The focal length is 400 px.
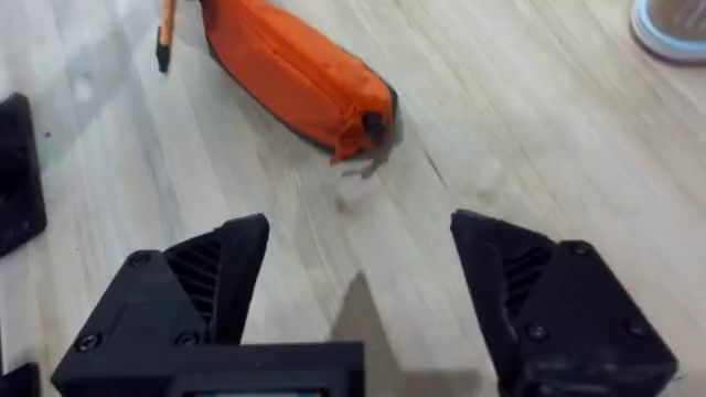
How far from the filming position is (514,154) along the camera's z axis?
1.051 feet

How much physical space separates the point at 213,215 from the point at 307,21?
0.221 metres

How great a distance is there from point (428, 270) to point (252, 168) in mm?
191

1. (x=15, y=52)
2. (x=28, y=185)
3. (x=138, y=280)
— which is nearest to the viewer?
(x=138, y=280)

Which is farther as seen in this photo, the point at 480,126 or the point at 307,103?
the point at 480,126

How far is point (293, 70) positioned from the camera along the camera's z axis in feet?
0.970

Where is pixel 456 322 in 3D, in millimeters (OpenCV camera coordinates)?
(71, 95, 293)

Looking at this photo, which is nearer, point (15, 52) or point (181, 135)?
point (181, 135)

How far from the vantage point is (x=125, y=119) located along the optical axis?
0.450 meters

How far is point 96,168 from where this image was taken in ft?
1.438

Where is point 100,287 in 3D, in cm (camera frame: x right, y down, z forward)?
(-24.7, 9.1, 38.8)

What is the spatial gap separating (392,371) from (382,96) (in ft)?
0.675

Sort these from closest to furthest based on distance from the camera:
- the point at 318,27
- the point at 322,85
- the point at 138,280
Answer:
the point at 138,280 < the point at 322,85 < the point at 318,27

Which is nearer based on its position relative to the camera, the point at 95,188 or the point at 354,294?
the point at 354,294

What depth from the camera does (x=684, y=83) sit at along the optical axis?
0.303 m

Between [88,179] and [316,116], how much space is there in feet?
0.956

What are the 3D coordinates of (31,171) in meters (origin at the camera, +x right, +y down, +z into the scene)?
(-0.366, -0.024, 0.452)

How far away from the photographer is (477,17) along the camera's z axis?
368mm

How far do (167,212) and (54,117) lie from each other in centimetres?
22.5

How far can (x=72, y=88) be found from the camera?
0.489 m

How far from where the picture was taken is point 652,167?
29.1 cm

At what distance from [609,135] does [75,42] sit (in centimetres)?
60.8

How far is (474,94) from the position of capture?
1.135 feet
